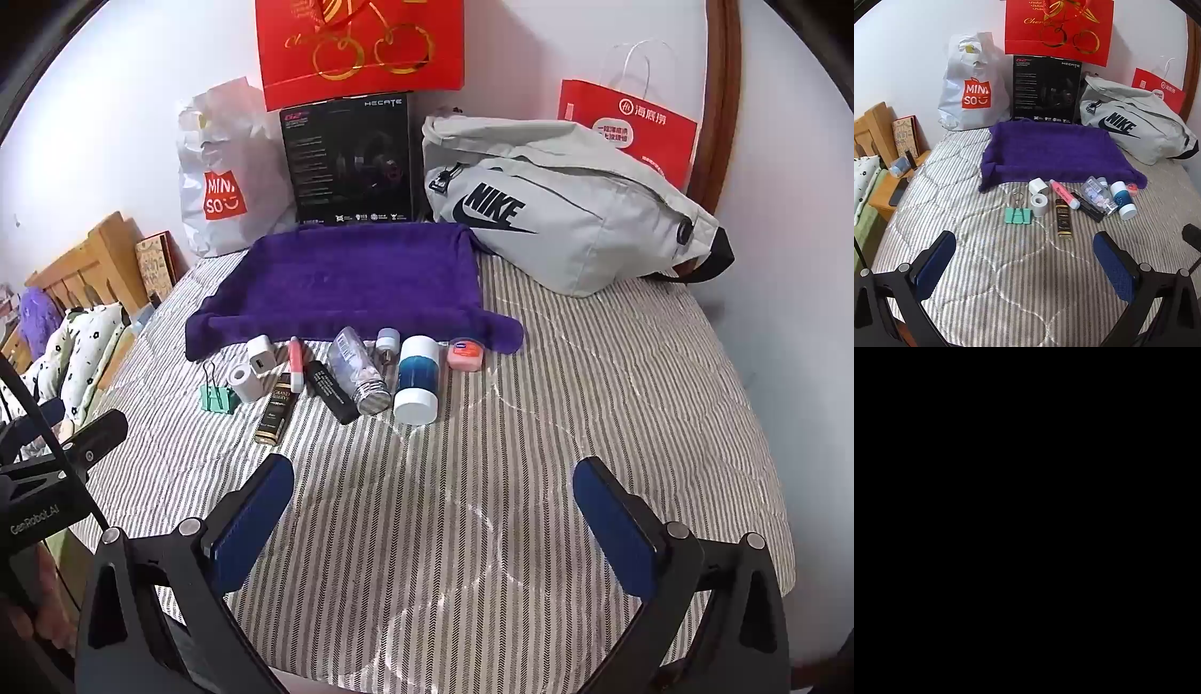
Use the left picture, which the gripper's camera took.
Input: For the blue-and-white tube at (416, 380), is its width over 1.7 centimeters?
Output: Yes
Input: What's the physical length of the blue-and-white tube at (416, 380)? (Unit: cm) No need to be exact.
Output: 8
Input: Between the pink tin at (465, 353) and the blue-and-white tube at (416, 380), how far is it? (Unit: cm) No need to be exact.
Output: 6
